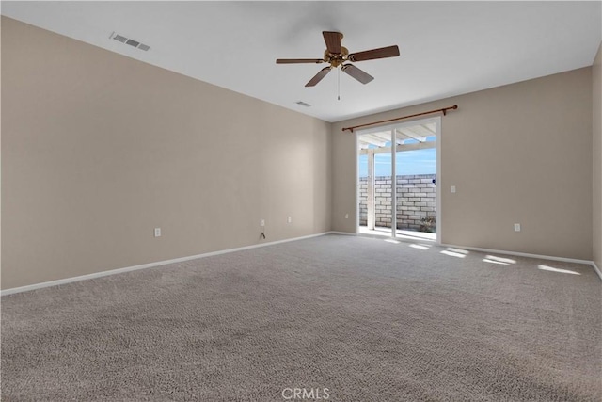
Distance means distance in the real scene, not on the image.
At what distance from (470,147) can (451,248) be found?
1794 mm

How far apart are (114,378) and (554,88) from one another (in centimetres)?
592

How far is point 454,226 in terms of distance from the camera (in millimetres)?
4961

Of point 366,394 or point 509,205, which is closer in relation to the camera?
point 366,394

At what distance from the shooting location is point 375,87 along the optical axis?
4.47 m

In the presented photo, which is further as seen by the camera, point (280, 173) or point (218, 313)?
point (280, 173)

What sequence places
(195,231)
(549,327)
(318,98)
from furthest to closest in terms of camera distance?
(318,98) → (195,231) → (549,327)

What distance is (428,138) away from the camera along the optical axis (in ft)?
17.6

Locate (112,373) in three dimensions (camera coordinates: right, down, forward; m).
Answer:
(-1.03, 0.94, 1.49)

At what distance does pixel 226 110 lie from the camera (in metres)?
4.60

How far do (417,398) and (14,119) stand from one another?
160 inches

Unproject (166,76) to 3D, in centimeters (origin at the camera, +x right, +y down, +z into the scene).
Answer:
(-190, -175, 387)

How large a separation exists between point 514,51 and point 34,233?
581 centimetres

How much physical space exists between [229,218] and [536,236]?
483 centimetres

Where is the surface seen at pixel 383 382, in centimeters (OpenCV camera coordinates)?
(42, 94, 141)

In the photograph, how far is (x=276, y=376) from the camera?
1465mm

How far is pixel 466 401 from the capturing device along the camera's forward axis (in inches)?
50.2

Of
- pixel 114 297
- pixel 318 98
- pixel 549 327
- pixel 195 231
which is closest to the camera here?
pixel 549 327

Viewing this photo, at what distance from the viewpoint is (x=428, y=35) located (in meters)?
3.01

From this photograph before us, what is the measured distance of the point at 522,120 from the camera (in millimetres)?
4262

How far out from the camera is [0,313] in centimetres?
226

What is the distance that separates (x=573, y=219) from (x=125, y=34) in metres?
6.22
